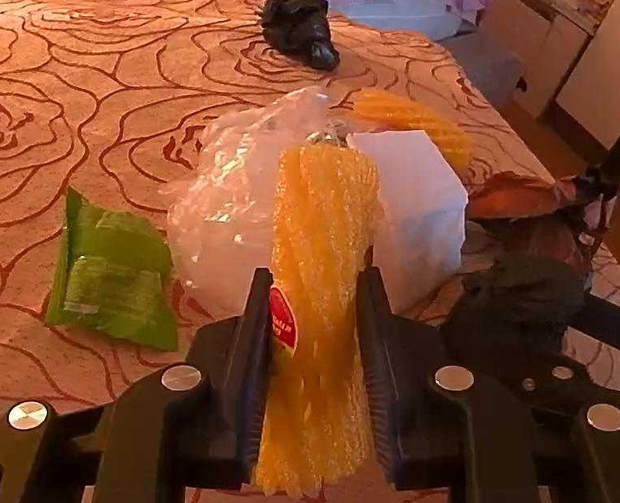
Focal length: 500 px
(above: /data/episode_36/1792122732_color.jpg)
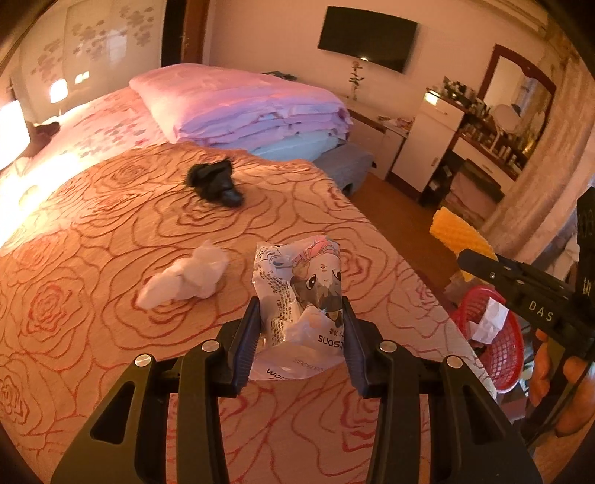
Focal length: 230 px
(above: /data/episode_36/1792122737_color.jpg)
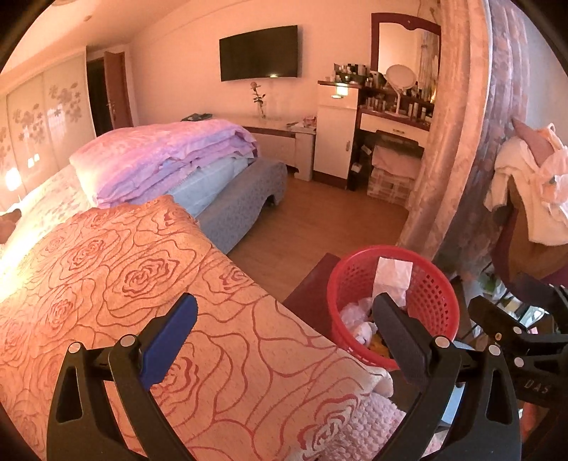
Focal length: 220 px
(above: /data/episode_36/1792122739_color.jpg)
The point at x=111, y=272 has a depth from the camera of 0.223 m.
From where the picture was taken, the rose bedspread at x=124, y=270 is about 0.228 m away.
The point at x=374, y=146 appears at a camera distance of 1.410 m.
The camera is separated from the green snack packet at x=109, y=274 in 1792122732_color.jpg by 0.179 m.
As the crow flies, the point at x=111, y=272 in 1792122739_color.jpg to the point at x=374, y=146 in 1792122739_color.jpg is 1.644 m.
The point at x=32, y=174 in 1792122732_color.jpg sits 0.215 m from the camera.
